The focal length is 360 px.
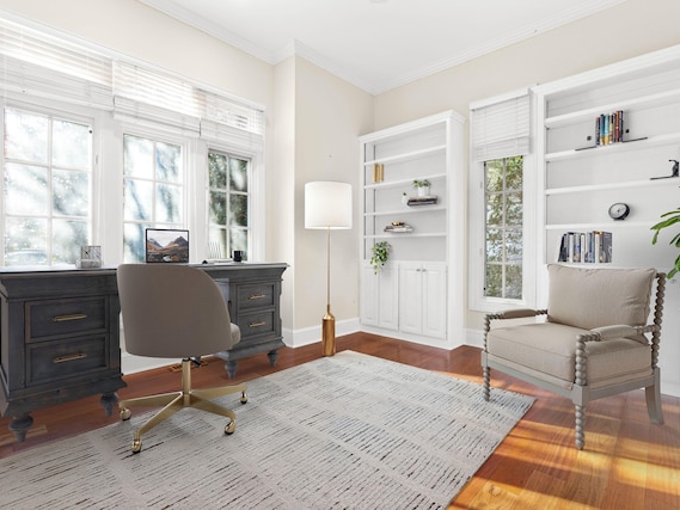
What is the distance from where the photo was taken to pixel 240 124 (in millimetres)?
3818

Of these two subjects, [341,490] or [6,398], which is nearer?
[341,490]

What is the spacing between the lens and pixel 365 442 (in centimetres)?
192

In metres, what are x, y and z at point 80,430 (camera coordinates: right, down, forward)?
(-1.45, 0.98, 2.05)

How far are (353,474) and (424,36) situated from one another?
390cm

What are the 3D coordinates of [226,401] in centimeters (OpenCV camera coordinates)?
(-75, 98, 242)

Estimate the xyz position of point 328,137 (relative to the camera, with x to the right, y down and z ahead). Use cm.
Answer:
(-14, -138, 427)

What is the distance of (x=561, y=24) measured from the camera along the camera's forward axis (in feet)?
11.0

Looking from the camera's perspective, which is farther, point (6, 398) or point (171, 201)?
point (171, 201)

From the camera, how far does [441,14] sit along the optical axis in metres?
3.34

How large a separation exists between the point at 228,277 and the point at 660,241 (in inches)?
131

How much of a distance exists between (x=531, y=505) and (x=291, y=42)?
421 centimetres

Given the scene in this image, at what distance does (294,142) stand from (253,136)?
1.46 feet

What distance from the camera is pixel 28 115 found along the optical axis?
2603mm

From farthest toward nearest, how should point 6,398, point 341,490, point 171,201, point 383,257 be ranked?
point 383,257, point 171,201, point 6,398, point 341,490

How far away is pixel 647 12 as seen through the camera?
292cm

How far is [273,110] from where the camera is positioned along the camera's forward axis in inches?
162

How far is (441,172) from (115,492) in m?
3.87

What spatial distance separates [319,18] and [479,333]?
3539 millimetres

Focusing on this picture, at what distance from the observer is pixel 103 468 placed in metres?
1.68

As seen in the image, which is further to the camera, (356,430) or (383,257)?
(383,257)

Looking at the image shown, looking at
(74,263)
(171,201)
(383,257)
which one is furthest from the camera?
(383,257)

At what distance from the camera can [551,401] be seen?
8.00 feet
